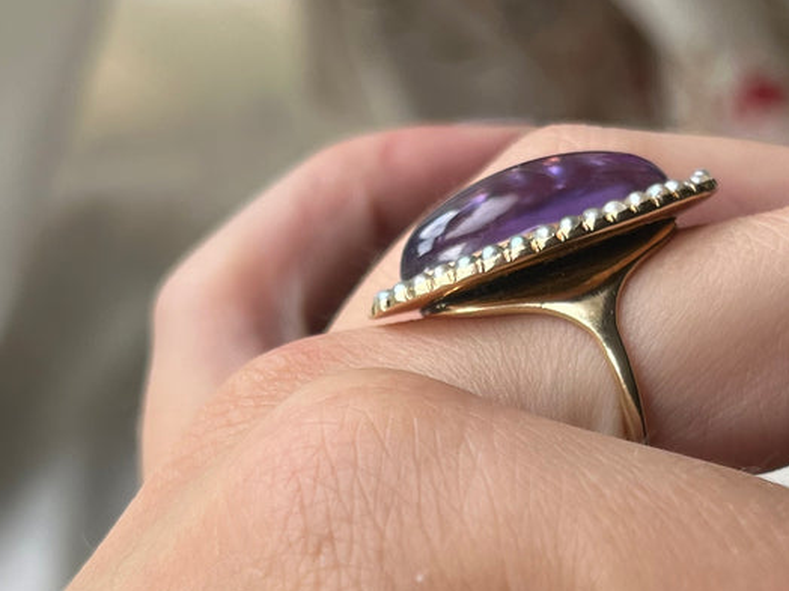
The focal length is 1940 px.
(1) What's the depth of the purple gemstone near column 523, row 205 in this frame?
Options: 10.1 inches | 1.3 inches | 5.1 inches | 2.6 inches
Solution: 5.1 inches
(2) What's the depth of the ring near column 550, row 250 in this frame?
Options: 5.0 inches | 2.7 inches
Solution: 5.0 inches
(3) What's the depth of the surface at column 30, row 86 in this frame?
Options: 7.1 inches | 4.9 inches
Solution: 7.1 inches
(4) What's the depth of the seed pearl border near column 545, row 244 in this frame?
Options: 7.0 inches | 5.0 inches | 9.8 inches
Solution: 5.0 inches
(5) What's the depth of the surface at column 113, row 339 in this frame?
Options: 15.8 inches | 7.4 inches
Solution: 7.4 inches
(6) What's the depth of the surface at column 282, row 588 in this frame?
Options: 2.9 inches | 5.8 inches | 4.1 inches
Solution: 4.1 inches
